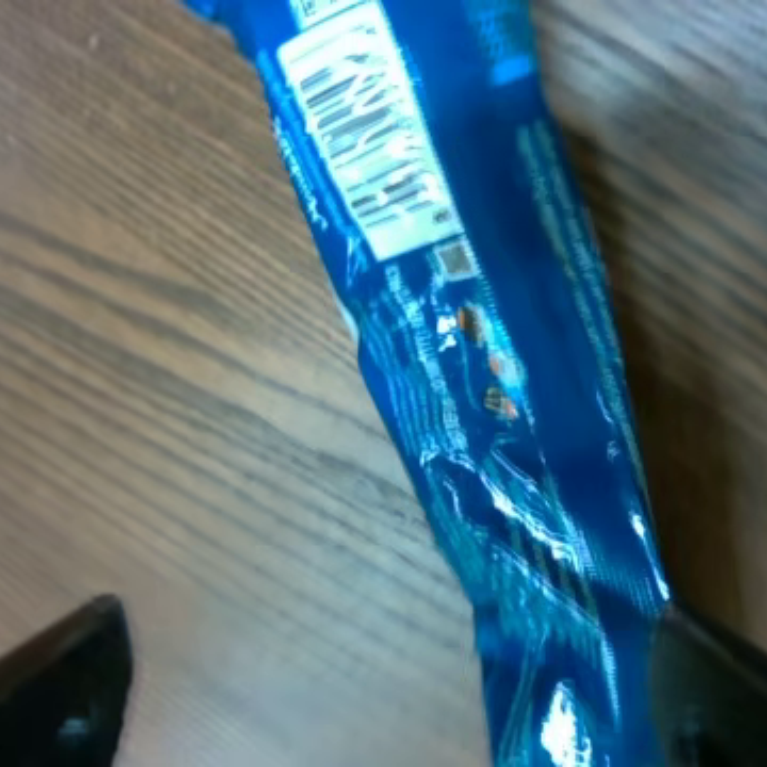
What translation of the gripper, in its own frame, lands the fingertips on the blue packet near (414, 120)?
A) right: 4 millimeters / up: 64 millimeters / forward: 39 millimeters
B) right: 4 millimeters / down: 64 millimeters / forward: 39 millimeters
A) right: 4 millimeters / up: 64 millimeters / forward: 39 millimeters

